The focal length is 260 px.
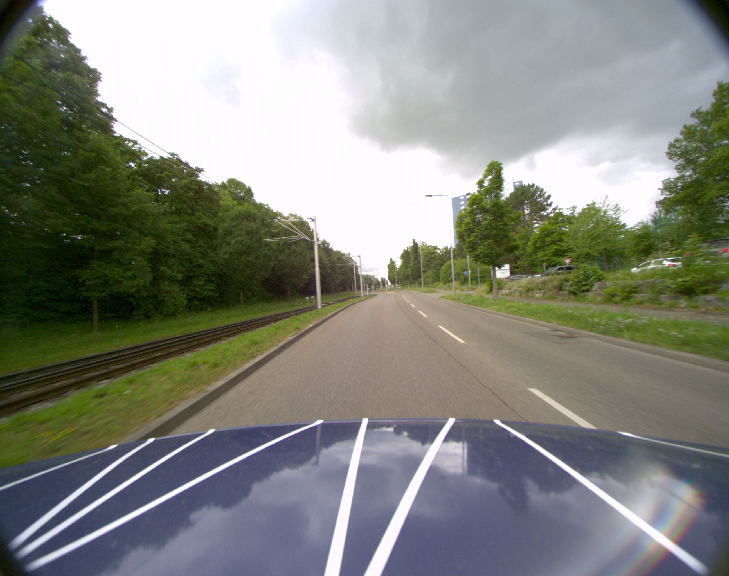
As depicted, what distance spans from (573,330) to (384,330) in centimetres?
601

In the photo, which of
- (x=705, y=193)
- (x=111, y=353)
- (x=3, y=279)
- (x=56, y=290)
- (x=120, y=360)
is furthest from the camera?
(x=705, y=193)

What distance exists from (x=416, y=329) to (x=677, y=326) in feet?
22.1

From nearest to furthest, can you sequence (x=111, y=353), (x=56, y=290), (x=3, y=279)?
(x=111, y=353), (x=3, y=279), (x=56, y=290)

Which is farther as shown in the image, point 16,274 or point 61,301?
point 61,301

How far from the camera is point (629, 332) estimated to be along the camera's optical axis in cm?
646

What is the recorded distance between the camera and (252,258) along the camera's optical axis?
22454 mm

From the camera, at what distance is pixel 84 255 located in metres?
14.3

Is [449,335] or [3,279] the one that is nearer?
[449,335]

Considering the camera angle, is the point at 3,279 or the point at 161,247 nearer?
the point at 3,279

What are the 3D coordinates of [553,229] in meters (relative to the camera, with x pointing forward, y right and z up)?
(38.63, 28.22, 9.19)

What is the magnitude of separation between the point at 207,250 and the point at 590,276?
2826 cm

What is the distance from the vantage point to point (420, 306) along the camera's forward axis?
66.3 feet

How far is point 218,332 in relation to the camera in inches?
491

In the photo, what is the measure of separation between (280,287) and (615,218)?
46.9m

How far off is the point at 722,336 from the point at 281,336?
33.6ft

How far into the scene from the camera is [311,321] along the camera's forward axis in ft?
38.8

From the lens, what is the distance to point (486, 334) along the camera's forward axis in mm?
8416

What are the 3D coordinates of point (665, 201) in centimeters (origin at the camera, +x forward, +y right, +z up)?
(2197, 2573, 763)

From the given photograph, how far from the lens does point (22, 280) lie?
1197cm

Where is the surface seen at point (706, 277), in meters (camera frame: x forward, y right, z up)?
(8.30, 11.03, 0.44)

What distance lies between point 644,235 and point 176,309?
45.8m

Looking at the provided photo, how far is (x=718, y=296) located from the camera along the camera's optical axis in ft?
26.6
